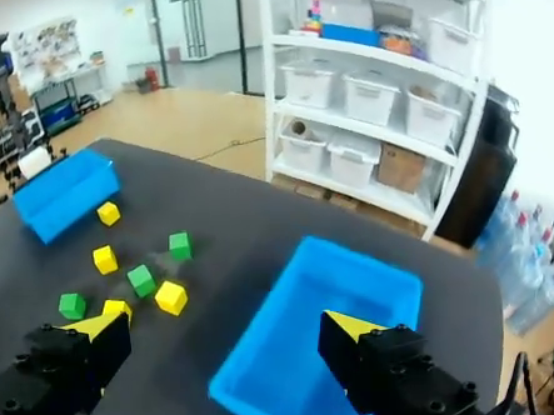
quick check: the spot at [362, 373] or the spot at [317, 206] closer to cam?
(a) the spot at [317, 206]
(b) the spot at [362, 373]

b

